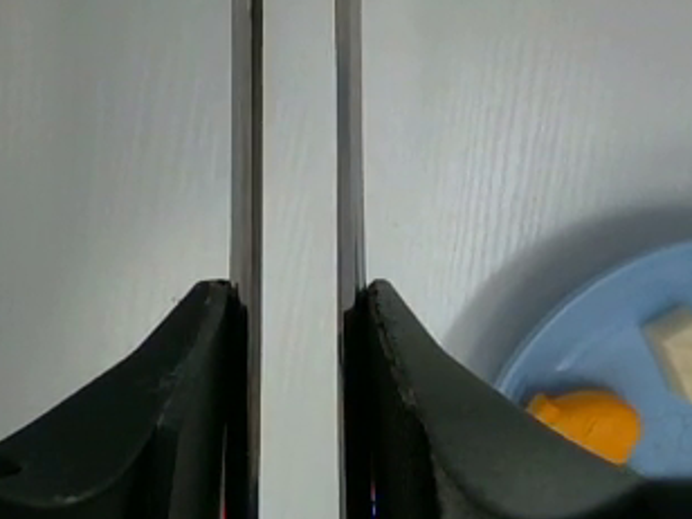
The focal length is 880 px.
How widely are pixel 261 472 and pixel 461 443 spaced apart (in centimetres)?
29.3

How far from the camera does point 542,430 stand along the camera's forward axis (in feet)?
0.281

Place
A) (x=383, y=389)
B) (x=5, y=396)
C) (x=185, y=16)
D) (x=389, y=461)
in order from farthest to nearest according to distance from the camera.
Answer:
(x=5, y=396) > (x=185, y=16) > (x=383, y=389) > (x=389, y=461)

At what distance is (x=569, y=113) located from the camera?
0.345 meters

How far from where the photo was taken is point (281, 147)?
0.328 m

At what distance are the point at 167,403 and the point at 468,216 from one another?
26.7 cm

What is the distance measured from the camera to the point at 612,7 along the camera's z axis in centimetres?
33.6

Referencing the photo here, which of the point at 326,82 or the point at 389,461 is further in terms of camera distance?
the point at 326,82

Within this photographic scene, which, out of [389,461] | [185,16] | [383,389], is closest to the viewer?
[389,461]

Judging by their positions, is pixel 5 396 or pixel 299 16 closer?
pixel 299 16

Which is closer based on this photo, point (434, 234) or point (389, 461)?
point (389, 461)

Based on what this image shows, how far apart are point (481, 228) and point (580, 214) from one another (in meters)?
0.041

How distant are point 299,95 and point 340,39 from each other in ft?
0.084

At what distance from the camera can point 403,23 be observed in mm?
323

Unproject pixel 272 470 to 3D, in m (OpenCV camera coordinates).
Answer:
(-0.030, 0.086, 0.365)

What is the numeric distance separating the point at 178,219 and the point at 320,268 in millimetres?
58

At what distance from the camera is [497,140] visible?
34.3 centimetres

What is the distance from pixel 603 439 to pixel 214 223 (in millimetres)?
178

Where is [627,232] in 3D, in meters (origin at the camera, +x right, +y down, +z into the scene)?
(0.114, -0.012, 0.365)

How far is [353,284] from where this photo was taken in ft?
1.121

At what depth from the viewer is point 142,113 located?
0.315m

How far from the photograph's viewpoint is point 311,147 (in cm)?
33.0

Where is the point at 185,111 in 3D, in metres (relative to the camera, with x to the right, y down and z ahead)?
(-0.059, -0.055, 0.317)
